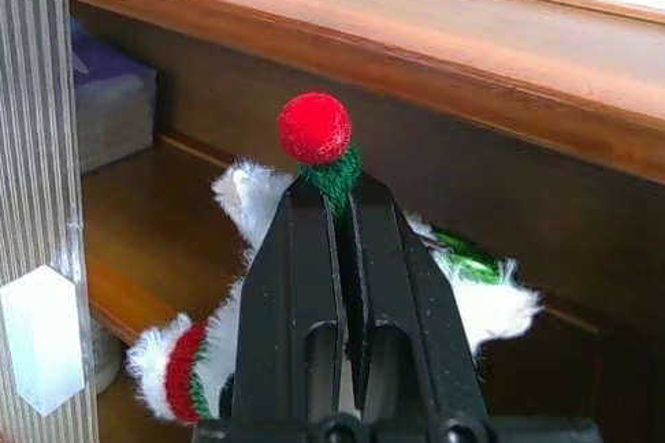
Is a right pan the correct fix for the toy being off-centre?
No.

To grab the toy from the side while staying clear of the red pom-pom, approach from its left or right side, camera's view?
Left.

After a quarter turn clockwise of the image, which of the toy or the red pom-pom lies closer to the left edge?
The toy.

